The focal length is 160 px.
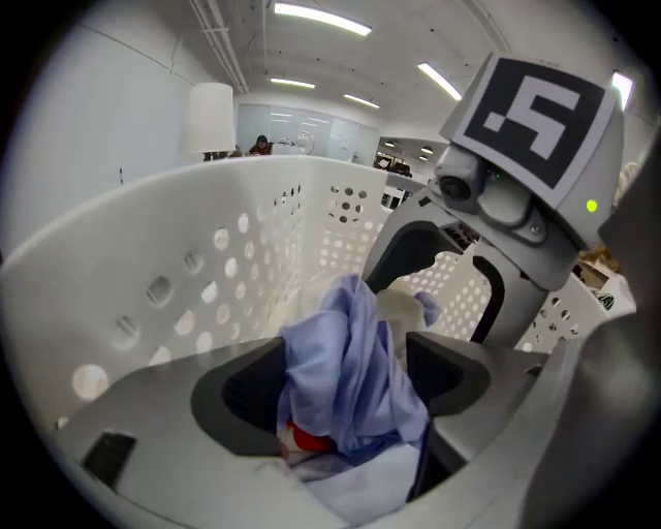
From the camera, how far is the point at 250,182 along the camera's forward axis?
0.227 feet

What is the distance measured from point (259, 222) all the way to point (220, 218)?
32 millimetres

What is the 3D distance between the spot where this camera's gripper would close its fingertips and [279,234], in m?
0.094

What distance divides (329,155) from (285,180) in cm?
574.6

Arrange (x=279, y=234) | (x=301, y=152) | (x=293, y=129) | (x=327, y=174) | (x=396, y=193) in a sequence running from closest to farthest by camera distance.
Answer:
(x=279, y=234) → (x=327, y=174) → (x=301, y=152) → (x=396, y=193) → (x=293, y=129)

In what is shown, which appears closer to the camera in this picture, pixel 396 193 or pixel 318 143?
pixel 396 193

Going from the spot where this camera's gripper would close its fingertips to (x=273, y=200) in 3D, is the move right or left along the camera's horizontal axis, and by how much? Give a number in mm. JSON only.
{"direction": "left", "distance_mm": 55}

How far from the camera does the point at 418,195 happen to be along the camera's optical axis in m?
0.109

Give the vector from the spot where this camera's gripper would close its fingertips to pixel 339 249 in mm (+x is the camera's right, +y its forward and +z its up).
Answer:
(-12, 84, 65)

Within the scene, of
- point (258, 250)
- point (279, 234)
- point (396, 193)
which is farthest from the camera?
point (396, 193)

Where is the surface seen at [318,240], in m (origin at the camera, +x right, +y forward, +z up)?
(-0.029, 0.186, 0.023)

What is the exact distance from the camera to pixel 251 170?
6.8 centimetres

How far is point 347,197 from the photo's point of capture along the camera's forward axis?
161mm

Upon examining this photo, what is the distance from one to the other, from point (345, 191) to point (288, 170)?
6.9 cm

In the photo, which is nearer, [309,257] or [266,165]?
[266,165]

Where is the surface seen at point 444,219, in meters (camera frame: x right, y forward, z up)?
(0.065, 0.088, 0.025)

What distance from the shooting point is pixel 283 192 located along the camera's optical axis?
108 mm

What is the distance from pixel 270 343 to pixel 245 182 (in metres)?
0.080

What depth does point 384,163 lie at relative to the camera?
84.60 inches

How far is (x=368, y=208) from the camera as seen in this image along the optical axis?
6.57 inches

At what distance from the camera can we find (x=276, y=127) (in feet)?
12.043

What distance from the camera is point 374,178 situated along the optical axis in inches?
5.90

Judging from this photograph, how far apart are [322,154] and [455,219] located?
574.0cm

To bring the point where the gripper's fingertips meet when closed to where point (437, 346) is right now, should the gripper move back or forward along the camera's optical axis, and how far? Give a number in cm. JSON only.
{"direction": "back", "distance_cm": 5.4}

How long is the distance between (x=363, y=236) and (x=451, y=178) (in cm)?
12.2

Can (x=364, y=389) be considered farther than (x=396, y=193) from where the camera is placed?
No

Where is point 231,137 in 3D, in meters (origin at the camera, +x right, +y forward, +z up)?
(-0.288, 0.291, 0.315)
